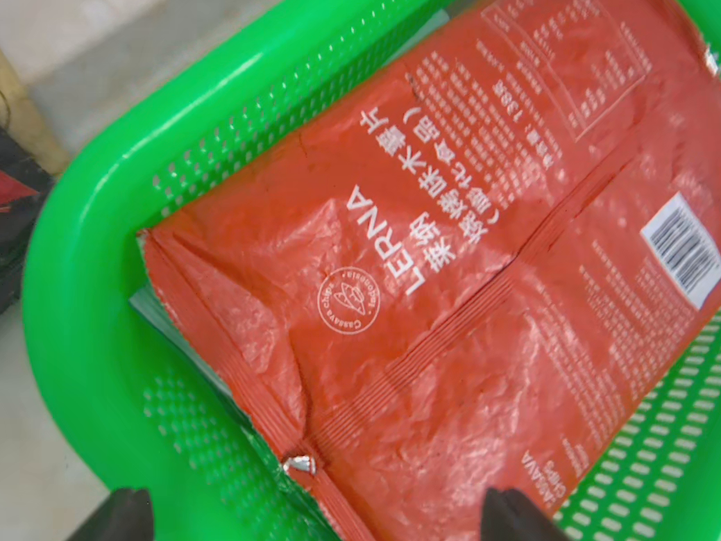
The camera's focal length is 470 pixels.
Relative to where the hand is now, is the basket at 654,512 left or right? right
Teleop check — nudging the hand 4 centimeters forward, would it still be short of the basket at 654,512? Yep.
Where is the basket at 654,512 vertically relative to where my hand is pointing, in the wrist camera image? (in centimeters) down 10.0
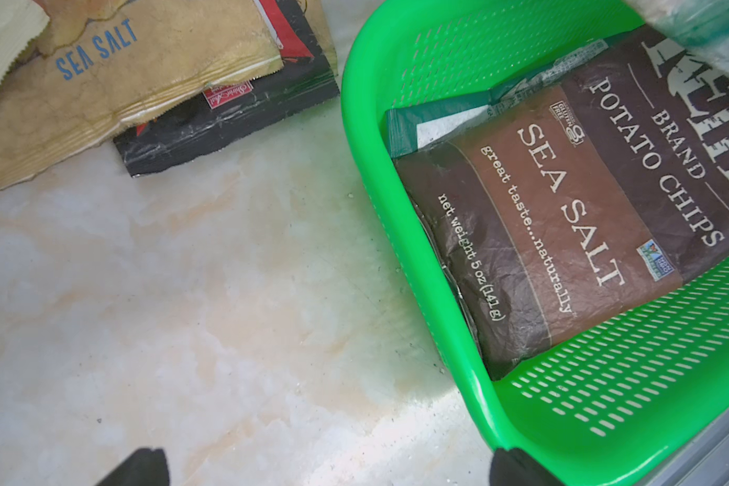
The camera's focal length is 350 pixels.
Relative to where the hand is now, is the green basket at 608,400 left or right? right
